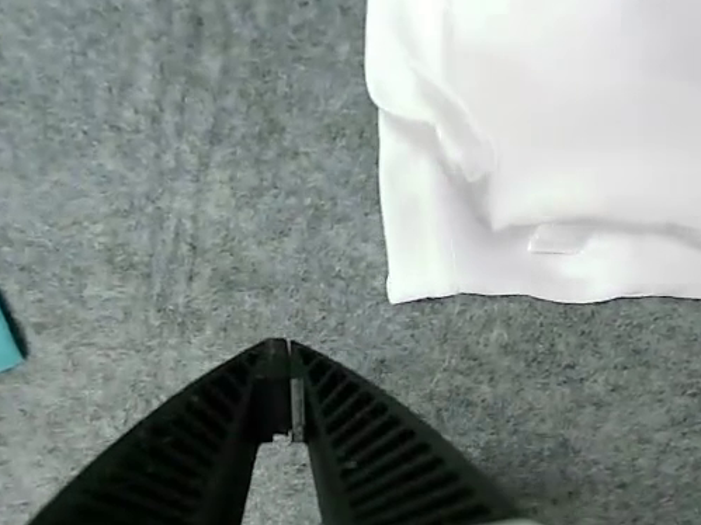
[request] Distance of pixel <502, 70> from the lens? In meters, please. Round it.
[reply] 0.16 meters
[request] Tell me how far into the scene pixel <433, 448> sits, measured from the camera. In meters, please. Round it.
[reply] 0.10 meters
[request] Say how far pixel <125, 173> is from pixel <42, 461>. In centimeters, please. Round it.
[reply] 11 centimeters
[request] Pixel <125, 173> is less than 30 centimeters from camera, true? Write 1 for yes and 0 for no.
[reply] 1
